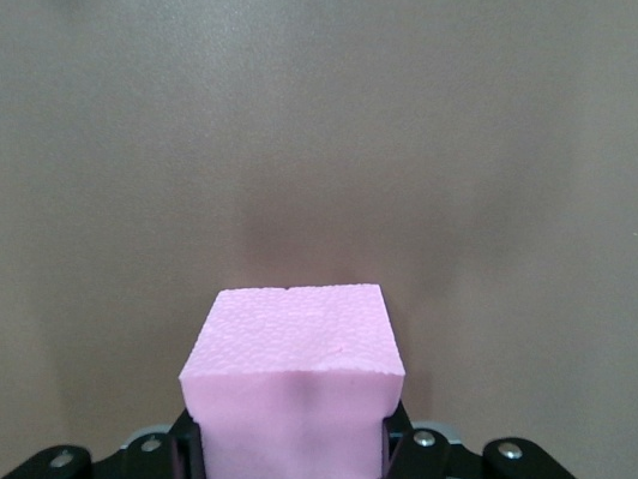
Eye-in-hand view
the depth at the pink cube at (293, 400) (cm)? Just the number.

12.2

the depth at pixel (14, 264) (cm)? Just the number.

17.8

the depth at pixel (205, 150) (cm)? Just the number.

16.6

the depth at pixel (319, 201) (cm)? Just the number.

17.0

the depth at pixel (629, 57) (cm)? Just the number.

15.5

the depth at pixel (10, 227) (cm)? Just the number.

17.4

